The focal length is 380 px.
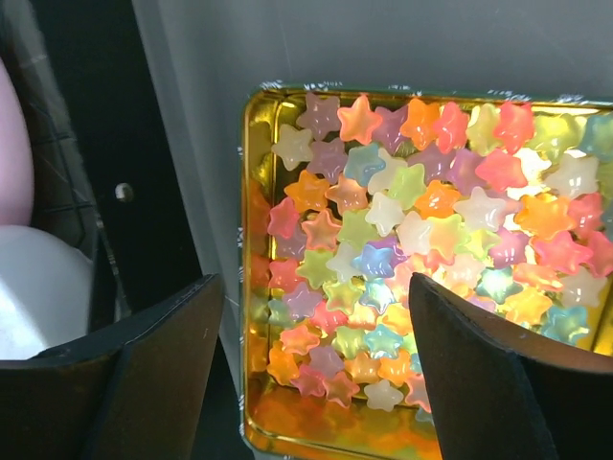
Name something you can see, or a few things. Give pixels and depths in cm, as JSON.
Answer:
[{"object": "gold tin", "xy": [251, 192], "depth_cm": 16.7}, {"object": "candies", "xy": [412, 239], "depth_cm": 17.7}]

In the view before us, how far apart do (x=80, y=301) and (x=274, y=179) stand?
10.5 centimetres

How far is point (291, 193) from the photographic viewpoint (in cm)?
18.3

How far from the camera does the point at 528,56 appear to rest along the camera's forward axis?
0.517 ft

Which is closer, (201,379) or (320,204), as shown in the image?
(201,379)

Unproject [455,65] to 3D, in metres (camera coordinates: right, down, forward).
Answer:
(0.064, -0.073, 0.164)

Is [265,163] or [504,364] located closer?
[504,364]

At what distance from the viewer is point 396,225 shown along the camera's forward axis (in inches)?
6.96

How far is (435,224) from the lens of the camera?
6.82 inches

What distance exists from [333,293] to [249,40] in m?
0.13

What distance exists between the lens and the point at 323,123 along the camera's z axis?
171mm

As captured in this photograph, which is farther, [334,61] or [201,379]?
[334,61]

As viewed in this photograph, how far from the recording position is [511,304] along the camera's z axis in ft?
0.59

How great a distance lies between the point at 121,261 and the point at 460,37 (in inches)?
6.60

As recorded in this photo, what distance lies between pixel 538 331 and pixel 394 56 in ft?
0.48

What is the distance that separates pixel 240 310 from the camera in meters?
0.18

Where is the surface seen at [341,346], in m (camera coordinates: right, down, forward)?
(0.016, 0.063, 0.204)

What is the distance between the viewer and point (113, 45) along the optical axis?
0.14 metres
